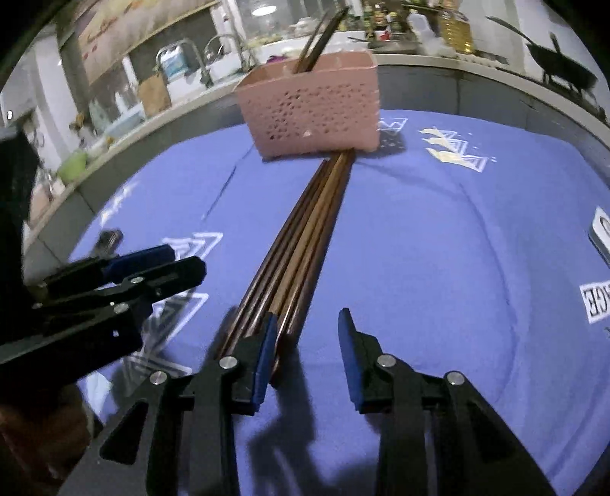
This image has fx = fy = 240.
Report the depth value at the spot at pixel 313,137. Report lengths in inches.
It's about 9.6 inches away.
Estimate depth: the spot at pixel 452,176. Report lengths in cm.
19.2 centimeters.
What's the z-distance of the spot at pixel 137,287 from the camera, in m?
0.087 meters or so.
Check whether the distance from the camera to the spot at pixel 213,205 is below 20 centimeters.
no
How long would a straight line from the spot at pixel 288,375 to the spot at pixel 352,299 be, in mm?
About 61 millimeters apart.
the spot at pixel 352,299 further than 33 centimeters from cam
no
